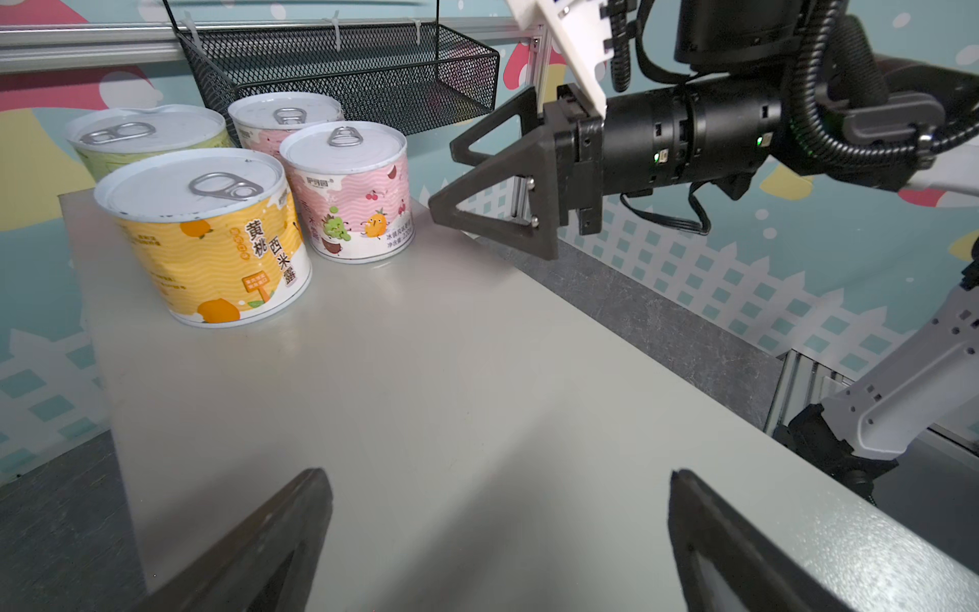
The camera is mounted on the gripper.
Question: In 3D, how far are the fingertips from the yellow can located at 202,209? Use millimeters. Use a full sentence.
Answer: Right now, the yellow can located at 202,209 is 168 millimeters from the gripper tips.

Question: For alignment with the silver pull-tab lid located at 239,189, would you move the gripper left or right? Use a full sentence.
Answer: To grasp the silver pull-tab lid located at 239,189, the jaws have to slide left.

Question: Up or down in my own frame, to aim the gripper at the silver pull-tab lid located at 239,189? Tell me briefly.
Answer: Go up.

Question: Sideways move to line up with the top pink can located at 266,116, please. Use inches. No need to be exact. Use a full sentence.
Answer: Relative to the jaws, the side-to-side position of the top pink can located at 266,116 is 6 inches left.

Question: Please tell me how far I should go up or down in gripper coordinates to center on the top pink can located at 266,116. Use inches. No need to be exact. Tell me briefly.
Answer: Move 3 inches up.

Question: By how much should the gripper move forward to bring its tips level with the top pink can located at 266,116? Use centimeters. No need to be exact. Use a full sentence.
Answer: The fingertips would come level with the top pink can located at 266,116 after a forward move of 21 centimeters.

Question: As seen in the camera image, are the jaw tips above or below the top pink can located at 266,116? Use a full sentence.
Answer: In the camera image, the jaw tips are below the top pink can located at 266,116.

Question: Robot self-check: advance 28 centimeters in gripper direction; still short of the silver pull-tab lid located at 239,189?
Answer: no

